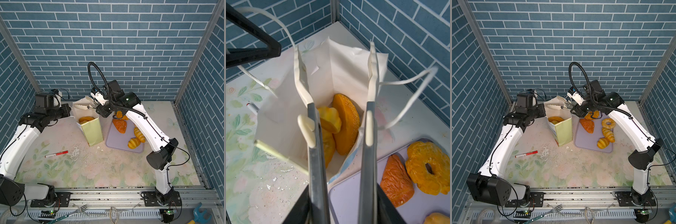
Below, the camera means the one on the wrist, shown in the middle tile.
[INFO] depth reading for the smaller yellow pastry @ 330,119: 12.1 inches
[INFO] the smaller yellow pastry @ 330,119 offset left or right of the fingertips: 0.8 inches to the left
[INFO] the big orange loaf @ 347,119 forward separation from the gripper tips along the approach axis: 8.7 inches
